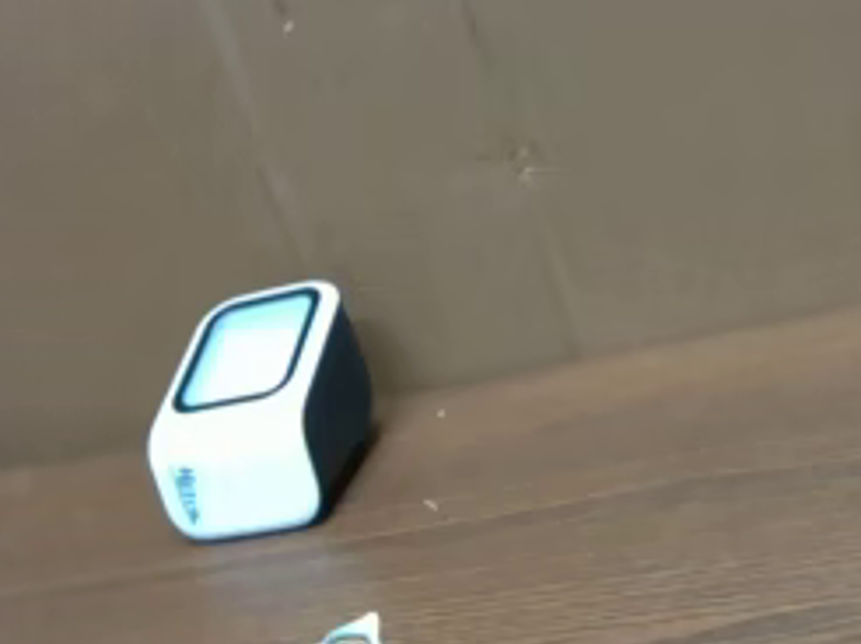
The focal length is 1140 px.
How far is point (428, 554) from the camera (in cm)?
51.4
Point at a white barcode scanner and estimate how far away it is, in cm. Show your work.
Position in the image: (257, 446)
Opposite edges: (150, 434), (370, 391)
Size in pixels = sqrt((370 - 150)^2 + (434 - 391)^2) = 224 px
True size ≈ 11.7 cm
Distance from the camera = focal length * true size / size in pixels = 1140 * 11.7 / 224 = 59.5 cm
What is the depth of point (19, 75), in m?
0.651
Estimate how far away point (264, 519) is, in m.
0.572
